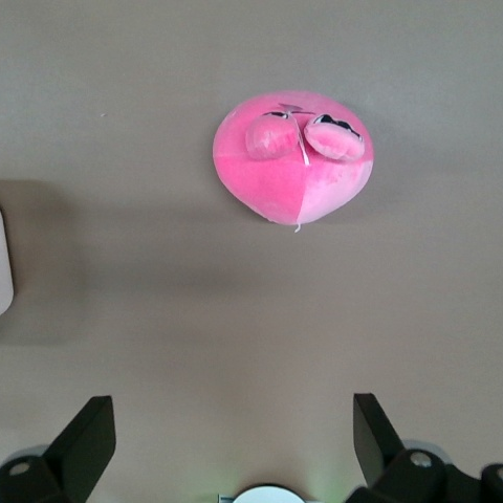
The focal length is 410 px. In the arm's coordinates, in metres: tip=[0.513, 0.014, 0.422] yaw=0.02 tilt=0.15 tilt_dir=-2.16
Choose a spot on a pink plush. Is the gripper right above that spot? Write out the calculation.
Pink plush: pixel (292, 152)
Going straight down, the gripper lands at: (275, 225)
Offset right in the picture ≈ 0.023 m
Offset up in the picture ≈ 0.099 m
Picture right, in the arm's axes = (cos(yaw), sin(yaw)) = (cos(0.02), sin(0.02)) = (1.000, 0.020)
Picture up, in the arm's axes = (-sin(yaw), cos(yaw)) = (-0.020, 1.000)
Move = offset right × picture right + offset up × picture up = 0.023 × (1.000, 0.020) + 0.099 × (-0.020, 1.000) = (0.021, 0.099) m
New position = tip + move = (0.513, 0.014) + (0.021, 0.099) = (0.534, 0.113) m
Distance to move = √(0.021² + 0.099²) = 0.101 m
Lined up (within 0.02 m)? 0.101 ≥ 0.02, so no
